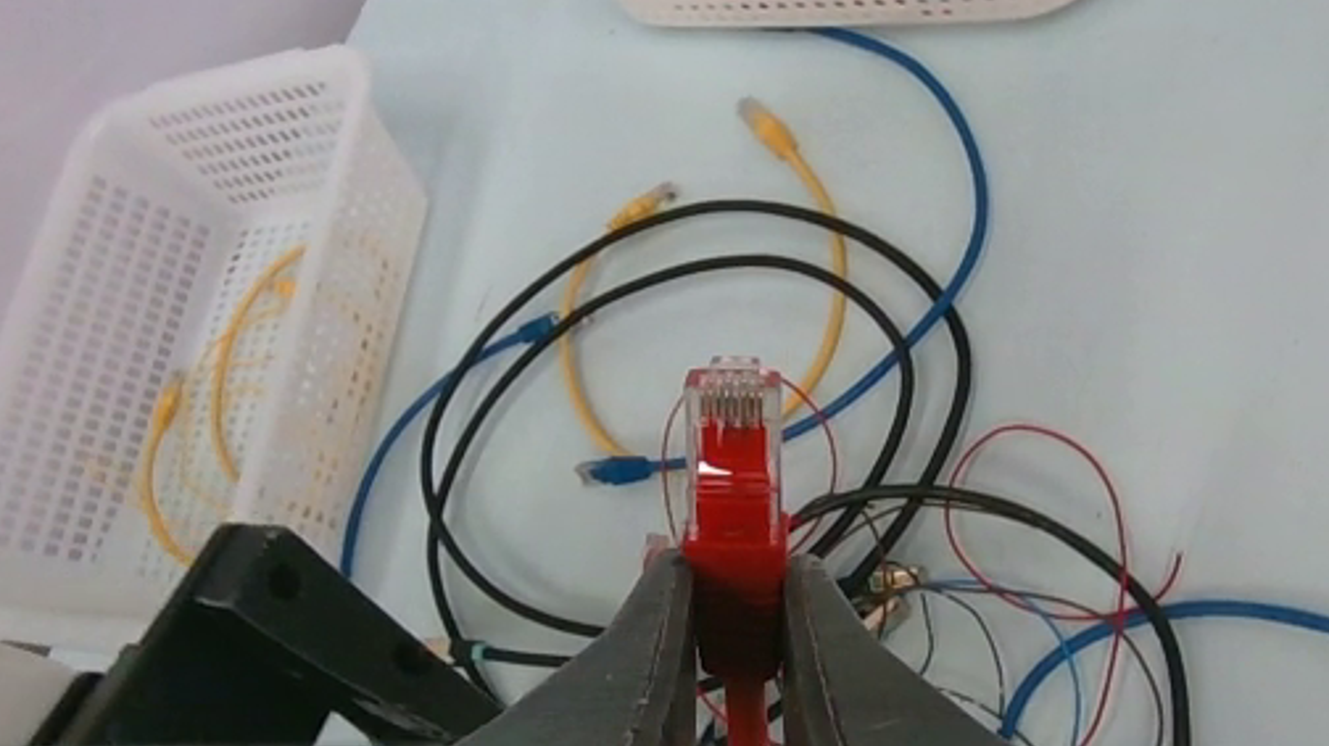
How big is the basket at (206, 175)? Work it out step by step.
Actual span ≈ 35.3 cm
Edges: (100, 646), (288, 53)
Span in the image = sqrt((288 - 100)^2 + (646 - 53)^2) = 622 px
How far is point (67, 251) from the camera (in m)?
0.66
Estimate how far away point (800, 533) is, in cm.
47.9
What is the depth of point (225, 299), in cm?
71.6
